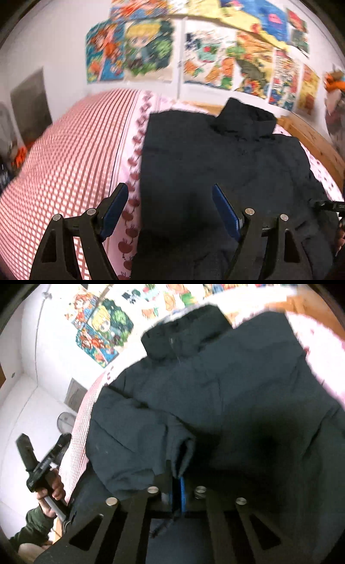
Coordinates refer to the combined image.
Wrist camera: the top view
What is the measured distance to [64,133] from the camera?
194 millimetres

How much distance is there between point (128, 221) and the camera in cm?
16.4

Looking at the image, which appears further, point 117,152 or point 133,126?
point 133,126

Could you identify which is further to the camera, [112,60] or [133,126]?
[112,60]

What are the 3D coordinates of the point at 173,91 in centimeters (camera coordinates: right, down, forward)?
(1.4, -30.0, 64.4)

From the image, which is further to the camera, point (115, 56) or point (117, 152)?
point (115, 56)

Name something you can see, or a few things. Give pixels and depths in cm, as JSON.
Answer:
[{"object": "bed", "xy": [65, 161], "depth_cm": 15.6}, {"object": "poster-covered wall", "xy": [194, 53], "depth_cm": 52.1}, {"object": "dark jacket", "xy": [226, 163], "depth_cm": 26.4}]

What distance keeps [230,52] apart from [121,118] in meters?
0.632

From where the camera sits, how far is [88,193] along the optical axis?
15.0 cm

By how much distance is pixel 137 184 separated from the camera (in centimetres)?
21.0

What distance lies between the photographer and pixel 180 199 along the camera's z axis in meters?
0.197

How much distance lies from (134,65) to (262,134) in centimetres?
64.8

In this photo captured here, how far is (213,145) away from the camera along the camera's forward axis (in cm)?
31.2

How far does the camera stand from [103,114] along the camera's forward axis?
257 millimetres

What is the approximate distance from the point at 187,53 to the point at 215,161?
1.810ft

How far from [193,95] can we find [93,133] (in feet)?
1.864

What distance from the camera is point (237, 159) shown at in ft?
0.918

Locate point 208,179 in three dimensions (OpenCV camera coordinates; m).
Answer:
(0.069, 0.054, 0.228)
